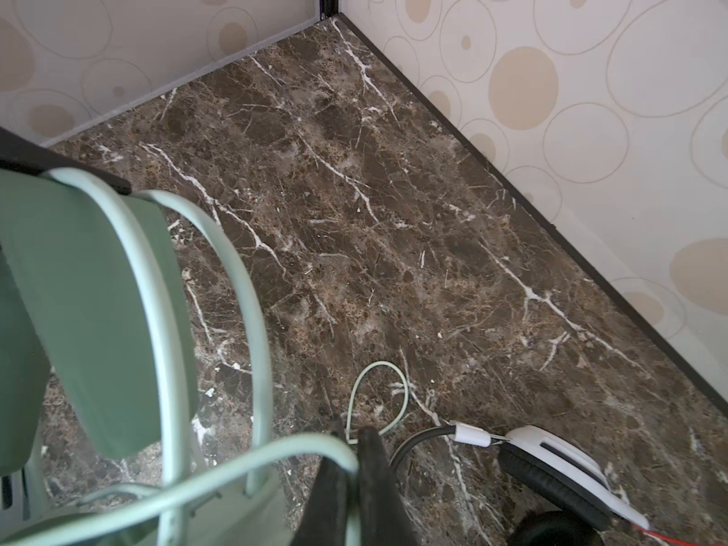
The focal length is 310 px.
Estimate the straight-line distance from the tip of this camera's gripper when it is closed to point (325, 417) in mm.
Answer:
300

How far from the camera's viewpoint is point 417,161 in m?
0.505

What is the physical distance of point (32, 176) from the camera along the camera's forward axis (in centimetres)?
10.3

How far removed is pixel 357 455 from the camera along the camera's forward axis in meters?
0.081

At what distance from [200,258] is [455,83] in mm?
485

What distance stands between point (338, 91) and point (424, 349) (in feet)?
1.432

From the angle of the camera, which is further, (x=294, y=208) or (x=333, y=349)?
(x=294, y=208)

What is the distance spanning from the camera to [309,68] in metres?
0.550

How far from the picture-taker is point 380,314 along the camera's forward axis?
0.416 m

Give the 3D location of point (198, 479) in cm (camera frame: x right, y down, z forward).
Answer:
(-4.2, 4.9, 7.6)

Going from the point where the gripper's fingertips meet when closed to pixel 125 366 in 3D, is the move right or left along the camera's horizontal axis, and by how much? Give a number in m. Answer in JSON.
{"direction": "left", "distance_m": 0.064}

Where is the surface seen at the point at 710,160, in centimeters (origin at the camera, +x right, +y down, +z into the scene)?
(36.5, -11.1, 33.3)

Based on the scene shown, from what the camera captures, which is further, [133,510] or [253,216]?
[253,216]

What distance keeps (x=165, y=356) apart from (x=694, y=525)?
58.5 centimetres

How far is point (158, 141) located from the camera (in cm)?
47.1

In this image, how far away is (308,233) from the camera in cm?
44.5

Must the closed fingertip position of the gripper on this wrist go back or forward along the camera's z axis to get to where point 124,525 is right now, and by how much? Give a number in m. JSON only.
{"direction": "back", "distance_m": 0.022}

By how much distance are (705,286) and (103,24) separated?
897 mm

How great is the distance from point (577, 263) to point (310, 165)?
1.418 feet

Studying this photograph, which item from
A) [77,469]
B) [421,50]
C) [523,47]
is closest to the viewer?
[77,469]

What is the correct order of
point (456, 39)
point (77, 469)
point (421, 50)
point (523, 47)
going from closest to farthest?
1. point (77, 469)
2. point (523, 47)
3. point (456, 39)
4. point (421, 50)

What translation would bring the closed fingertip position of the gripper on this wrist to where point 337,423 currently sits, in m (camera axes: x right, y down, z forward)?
(-0.028, 0.119, 0.273)

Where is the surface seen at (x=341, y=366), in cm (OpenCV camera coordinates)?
(-2.9, 11.2, 39.0)

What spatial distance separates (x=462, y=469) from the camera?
1.202 ft

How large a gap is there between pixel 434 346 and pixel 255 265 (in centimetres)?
26.4

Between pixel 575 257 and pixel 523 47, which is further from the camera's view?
pixel 575 257

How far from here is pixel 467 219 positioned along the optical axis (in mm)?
478
